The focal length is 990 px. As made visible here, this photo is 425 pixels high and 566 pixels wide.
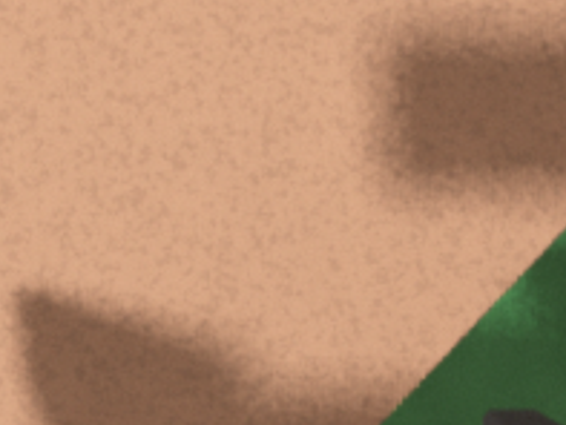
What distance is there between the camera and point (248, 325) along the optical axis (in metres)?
0.194

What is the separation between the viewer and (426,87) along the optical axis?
0.183 m

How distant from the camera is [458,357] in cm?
30.2

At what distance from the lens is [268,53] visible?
17.8 cm

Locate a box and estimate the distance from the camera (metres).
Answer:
[228,67], 0.178 metres

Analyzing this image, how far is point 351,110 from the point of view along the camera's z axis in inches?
7.20
